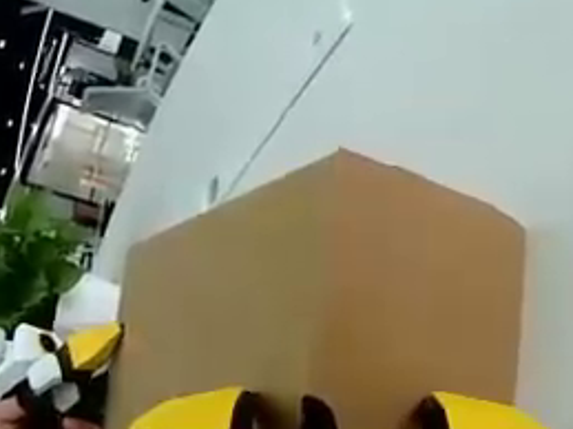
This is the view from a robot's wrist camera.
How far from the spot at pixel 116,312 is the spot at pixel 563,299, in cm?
78.7 centimetres
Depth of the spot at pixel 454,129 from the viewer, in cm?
21.8 centimetres
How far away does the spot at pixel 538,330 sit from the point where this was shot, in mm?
150 millimetres
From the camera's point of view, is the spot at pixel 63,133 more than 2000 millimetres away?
yes
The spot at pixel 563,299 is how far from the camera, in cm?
14.5 centimetres
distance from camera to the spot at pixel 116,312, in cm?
80.0 centimetres
